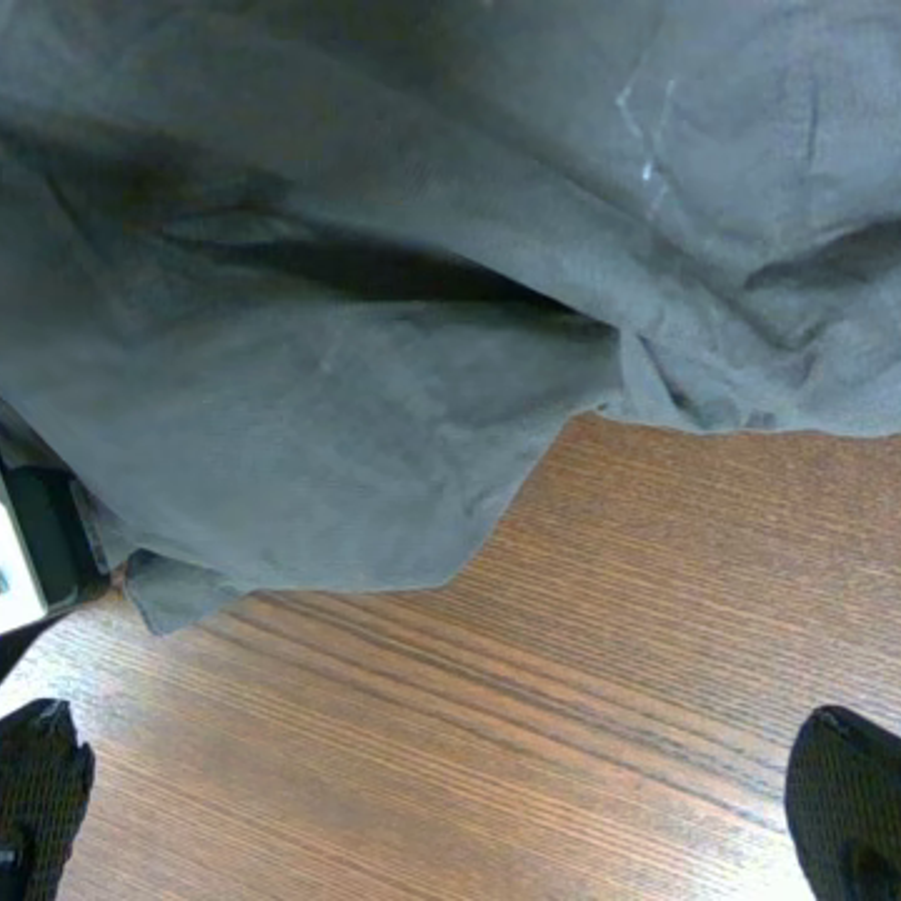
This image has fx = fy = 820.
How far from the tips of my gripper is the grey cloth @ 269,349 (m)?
Close to 0.174m.
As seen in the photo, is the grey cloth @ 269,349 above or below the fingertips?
In the photo, the grey cloth @ 269,349 is above the fingertips.
